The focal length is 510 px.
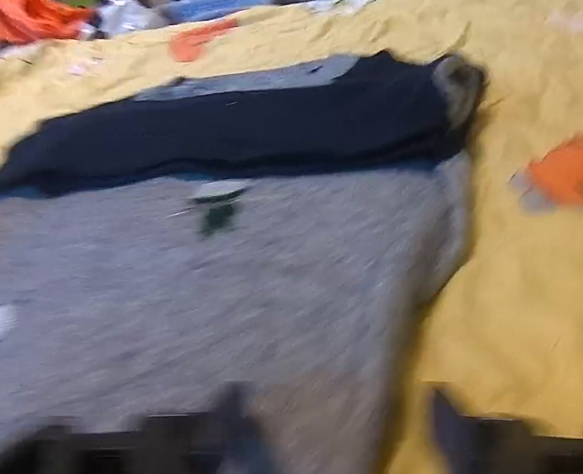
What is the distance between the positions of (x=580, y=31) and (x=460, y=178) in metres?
0.313

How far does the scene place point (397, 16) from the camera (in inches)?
20.10

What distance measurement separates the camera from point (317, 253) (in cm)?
22.3

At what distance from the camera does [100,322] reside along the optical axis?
221 millimetres

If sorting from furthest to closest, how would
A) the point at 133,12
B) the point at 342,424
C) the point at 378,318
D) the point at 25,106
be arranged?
1. the point at 133,12
2. the point at 25,106
3. the point at 378,318
4. the point at 342,424

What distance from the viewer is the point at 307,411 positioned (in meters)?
0.158

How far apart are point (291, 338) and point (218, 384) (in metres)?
0.032

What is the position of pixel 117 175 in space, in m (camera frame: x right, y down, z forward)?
(-0.118, -0.042, 0.332)

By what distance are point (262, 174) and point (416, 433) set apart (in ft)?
0.606

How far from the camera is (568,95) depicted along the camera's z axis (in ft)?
0.997

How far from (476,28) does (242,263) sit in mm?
373

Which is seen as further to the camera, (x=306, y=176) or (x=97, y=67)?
(x=97, y=67)

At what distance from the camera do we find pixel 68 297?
0.797 ft

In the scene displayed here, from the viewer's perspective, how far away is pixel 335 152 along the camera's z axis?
27.6cm

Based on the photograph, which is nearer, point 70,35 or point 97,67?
point 97,67

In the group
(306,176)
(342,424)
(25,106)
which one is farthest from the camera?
(25,106)

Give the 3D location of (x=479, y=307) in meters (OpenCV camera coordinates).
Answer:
(0.069, 0.025, 0.178)

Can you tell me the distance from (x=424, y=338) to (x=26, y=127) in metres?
0.524

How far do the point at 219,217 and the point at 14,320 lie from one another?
12.4 centimetres

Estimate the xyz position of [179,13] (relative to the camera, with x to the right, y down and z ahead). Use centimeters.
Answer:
(-22.6, -44.1, 92.8)

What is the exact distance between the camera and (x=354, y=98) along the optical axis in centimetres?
31.1

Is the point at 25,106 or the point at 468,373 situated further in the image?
the point at 25,106

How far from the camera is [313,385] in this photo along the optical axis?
16.6 centimetres
